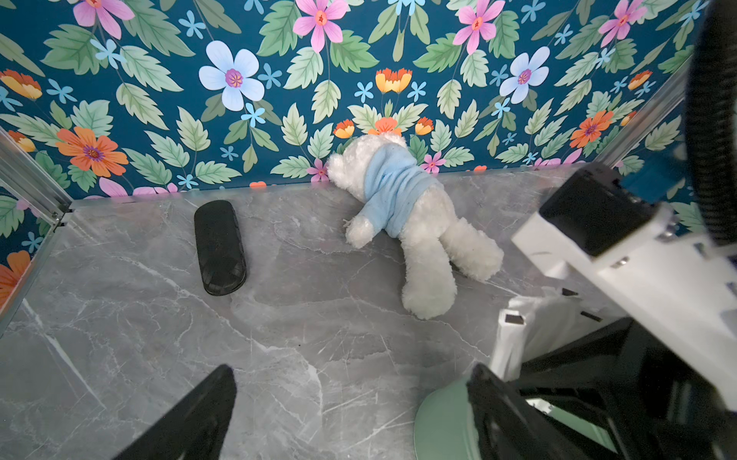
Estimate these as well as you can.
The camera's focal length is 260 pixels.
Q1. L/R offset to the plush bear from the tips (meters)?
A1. 0.075 metres to the right

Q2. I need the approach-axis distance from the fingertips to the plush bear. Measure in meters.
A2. 0.284 metres

